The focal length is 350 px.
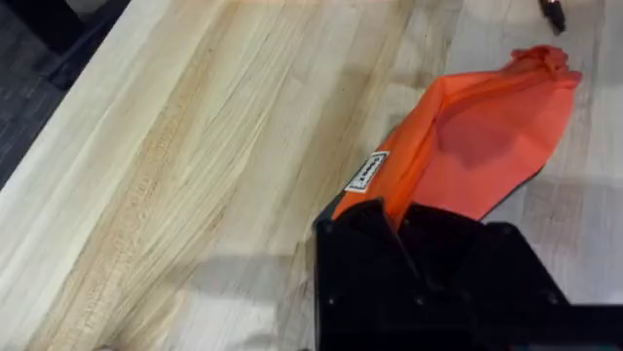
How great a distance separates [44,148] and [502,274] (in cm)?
34.8

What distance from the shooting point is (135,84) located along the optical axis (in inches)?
12.76

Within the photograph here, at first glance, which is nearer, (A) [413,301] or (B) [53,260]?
(A) [413,301]

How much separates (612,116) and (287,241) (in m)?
0.31

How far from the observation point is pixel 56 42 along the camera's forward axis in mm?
1114

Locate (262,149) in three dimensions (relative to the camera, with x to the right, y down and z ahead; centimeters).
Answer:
(-4.0, -2.5, 30.4)

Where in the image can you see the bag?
(483, 146)

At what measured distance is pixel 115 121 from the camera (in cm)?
31.1

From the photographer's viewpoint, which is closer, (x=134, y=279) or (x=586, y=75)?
(x=134, y=279)

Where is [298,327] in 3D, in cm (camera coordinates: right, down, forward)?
(-0.8, 10.8, 25.8)

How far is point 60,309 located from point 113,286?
1.53 inches

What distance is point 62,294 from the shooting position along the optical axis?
0.26 m

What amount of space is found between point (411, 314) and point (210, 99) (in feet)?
0.89

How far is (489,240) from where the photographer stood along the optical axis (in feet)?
0.43

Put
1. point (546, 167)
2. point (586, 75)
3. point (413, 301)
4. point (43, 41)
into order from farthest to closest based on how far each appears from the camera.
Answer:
point (43, 41), point (586, 75), point (546, 167), point (413, 301)

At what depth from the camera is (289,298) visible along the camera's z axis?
0.869 feet

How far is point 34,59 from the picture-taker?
4.166ft

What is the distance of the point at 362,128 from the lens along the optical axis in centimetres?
31.2
